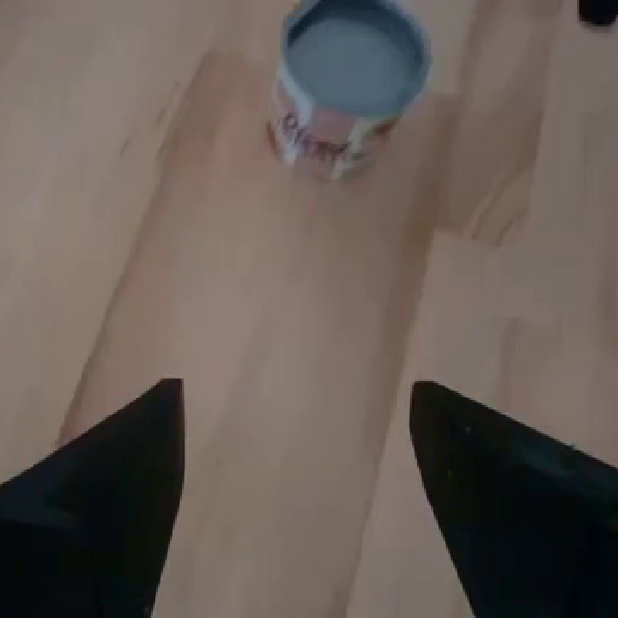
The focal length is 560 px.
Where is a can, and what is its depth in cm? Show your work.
Pixel: (352, 48)
Edge pixels: (276, 76), (413, 99)
Size in pixels = sqrt((413 - 276)^2 + (99 - 76)^2) = 139 px
Physical size: about 6.0 cm
Distance from the camera = focal length * physical size / size in pixels = 560 * 6.0 / 139 = 24.2 cm
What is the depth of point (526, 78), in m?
0.316
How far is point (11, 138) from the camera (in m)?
0.270
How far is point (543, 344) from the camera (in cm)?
27.9
